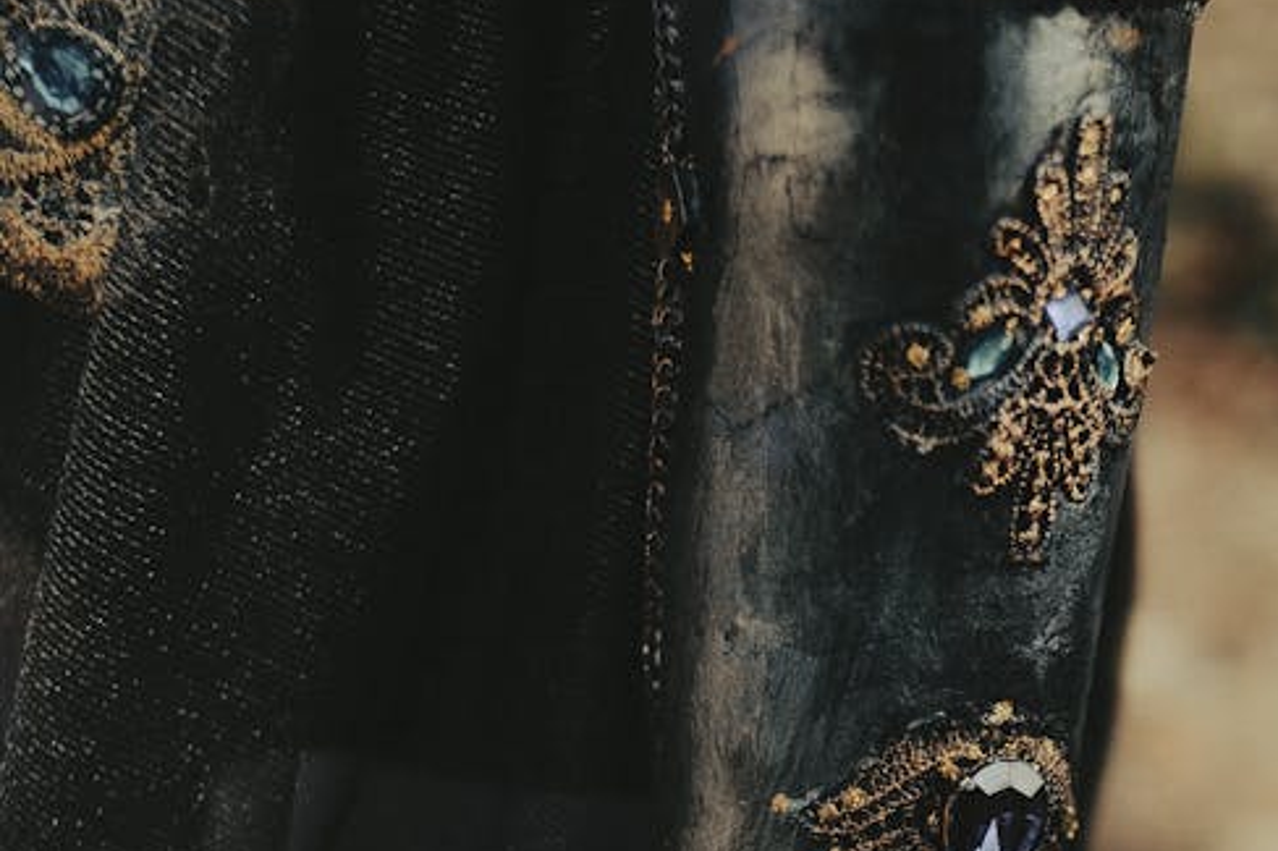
The distance from the leather bracer seen at (876, 538) to the gold embroidered ornament seen at (1033, 346) is 44 mm.
In camera coordinates, the leather bracer seen at (876, 538) has a depth of 740 mm.
